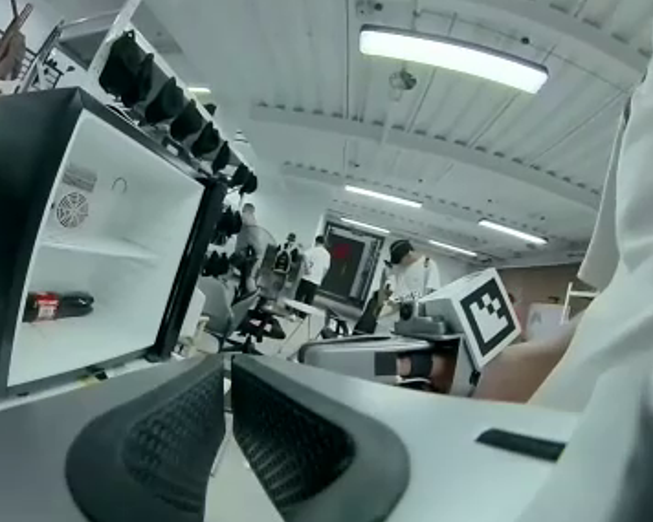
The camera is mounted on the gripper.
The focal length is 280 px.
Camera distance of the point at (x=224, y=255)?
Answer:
243.9 centimeters.
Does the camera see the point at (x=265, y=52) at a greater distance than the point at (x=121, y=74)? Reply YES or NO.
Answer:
YES.
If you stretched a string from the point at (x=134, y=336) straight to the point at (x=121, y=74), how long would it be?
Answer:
95.1 centimeters.
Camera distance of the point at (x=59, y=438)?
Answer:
4.0 centimeters.
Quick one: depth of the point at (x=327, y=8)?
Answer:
152.8 centimeters.
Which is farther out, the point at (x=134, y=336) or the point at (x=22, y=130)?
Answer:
The point at (x=134, y=336).
